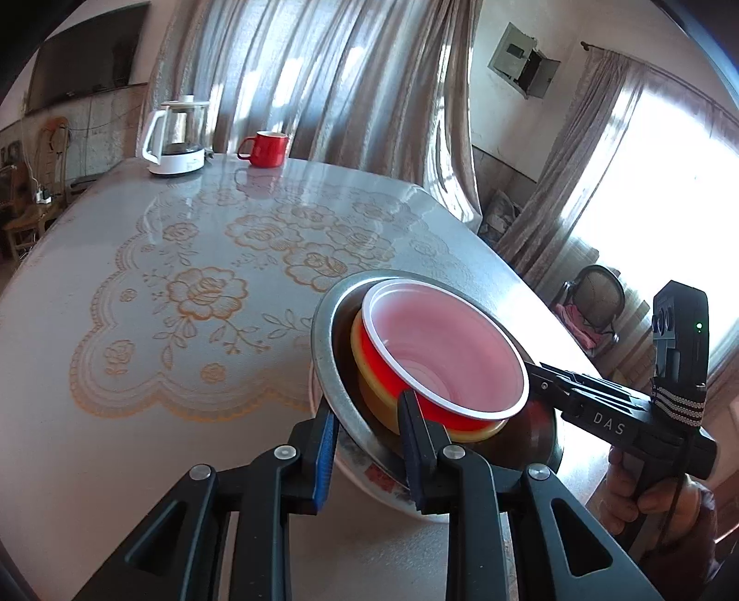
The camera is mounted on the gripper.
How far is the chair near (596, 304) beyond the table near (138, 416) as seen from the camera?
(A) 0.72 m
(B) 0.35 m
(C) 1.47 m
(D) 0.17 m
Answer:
C
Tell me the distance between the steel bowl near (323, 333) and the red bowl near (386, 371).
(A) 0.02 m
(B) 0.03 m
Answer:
B
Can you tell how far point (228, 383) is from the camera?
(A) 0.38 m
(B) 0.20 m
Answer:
B
